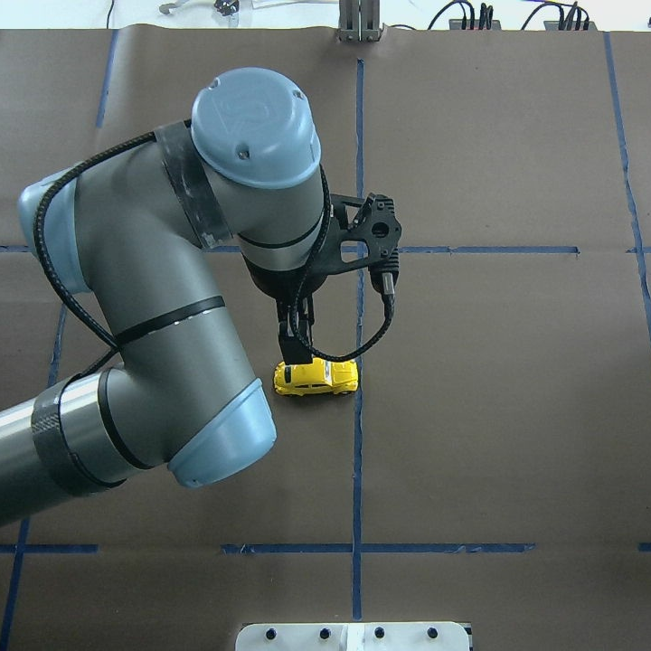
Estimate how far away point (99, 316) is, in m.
0.86
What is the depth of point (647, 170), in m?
0.94
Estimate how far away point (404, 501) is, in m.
0.78
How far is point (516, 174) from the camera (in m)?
0.94
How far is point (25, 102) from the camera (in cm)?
98.2
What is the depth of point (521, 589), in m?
0.74
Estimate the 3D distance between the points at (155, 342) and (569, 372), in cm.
59.4
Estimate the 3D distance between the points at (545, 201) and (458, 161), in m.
0.14
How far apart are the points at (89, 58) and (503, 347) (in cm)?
79.8
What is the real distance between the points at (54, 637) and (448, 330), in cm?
59.3
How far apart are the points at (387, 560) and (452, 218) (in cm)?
47.8
